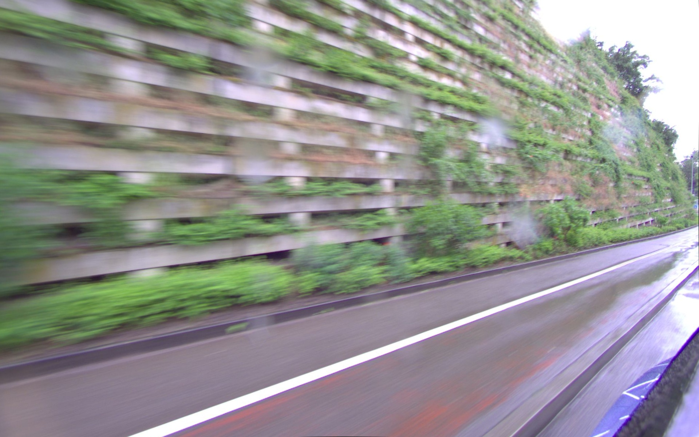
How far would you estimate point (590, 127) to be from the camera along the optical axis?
20.4m

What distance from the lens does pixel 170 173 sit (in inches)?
187

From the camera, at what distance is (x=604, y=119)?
71.1 feet

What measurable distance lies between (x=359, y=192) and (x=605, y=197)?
17629 mm

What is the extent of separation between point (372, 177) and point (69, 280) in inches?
208

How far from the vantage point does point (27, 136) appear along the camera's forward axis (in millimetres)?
3901

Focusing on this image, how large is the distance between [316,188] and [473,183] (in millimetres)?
4919

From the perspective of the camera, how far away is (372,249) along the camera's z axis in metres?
7.33

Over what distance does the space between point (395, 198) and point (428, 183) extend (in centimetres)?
134

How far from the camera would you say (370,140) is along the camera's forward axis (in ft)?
25.0

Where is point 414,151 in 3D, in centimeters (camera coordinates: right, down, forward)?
(166, -145, 860)

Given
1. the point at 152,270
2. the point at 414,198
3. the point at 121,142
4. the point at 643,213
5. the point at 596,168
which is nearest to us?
the point at 152,270

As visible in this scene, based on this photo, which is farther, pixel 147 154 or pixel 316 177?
pixel 316 177

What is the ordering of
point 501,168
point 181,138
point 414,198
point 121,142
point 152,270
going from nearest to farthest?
point 152,270 < point 121,142 < point 181,138 < point 414,198 < point 501,168

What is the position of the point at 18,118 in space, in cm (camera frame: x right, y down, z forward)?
(-353, -99, 390)

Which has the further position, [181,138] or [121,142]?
[181,138]

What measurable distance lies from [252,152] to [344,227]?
2088 mm

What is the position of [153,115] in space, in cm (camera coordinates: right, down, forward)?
(-258, -127, 486)

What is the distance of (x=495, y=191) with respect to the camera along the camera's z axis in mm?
10607

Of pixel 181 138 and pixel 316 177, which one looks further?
pixel 316 177

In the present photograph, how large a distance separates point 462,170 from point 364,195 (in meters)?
3.60

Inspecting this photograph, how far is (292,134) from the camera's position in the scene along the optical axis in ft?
20.7

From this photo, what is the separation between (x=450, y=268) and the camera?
7.30m
